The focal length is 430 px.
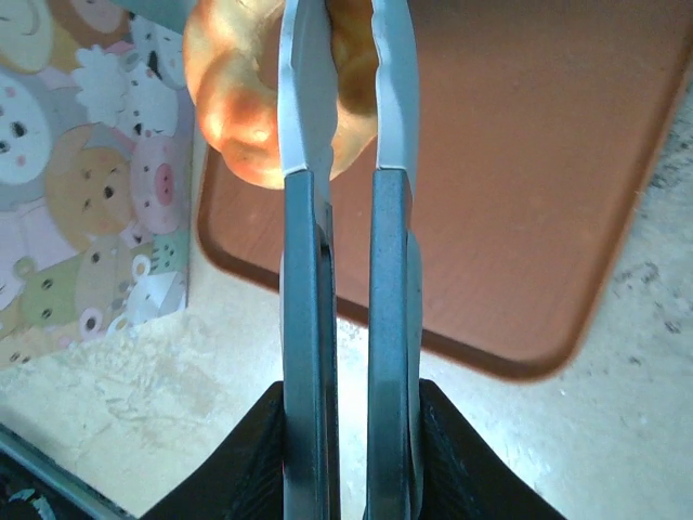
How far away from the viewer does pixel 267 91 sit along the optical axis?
0.16 metres

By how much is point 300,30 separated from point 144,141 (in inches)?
8.27

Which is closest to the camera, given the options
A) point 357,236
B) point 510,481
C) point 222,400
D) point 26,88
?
point 510,481

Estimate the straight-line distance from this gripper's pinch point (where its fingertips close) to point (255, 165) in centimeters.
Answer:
10.4

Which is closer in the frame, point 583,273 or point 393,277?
point 393,277

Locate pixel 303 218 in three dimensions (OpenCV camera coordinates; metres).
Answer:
(-0.009, -0.008, 0.090)

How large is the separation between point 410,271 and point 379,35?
0.06 meters

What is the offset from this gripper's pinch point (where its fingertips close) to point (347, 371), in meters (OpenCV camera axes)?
(-0.001, 0.047, 0.203)

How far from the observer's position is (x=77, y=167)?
0.770 ft

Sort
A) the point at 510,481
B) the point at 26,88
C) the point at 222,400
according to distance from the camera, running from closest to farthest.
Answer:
1. the point at 510,481
2. the point at 26,88
3. the point at 222,400

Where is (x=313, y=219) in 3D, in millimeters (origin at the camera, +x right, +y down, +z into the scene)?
(-7, -8, 90)

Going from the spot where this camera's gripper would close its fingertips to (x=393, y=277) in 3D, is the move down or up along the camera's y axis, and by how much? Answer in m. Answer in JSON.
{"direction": "up", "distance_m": 0.029}

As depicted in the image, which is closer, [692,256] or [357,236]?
[692,256]

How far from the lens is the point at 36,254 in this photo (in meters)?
0.22

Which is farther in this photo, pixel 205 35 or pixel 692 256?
pixel 692 256

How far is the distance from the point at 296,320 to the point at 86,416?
43.4 cm

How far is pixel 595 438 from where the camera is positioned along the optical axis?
0.24 metres

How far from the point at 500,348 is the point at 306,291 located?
0.20 meters

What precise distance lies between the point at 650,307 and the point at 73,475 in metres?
0.53

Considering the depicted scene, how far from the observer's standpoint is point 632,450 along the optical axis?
0.777ft

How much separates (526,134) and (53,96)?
0.26m

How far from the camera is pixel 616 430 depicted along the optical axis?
0.783 ft

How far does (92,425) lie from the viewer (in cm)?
41.0

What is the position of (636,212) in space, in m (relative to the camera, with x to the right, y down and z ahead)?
(0.154, -0.024, 0.223)

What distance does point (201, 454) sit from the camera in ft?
1.18

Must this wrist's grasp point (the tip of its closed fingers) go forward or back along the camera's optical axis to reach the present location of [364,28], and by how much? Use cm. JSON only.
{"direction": "forward", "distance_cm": 4.0}

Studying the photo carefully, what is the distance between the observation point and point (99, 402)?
402 millimetres
